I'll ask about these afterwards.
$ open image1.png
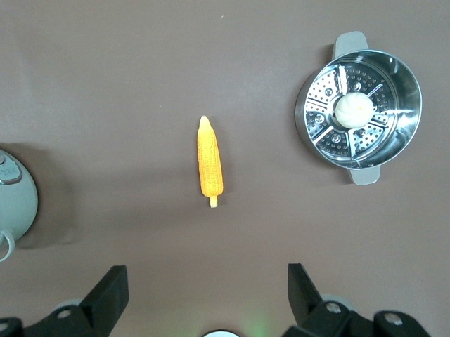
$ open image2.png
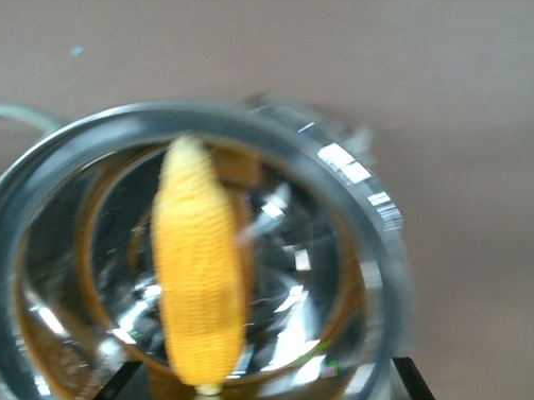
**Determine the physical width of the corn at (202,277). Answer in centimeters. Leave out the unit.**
5.0

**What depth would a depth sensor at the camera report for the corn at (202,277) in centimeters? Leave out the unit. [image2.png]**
24.1

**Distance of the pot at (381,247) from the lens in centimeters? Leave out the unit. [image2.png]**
22.2

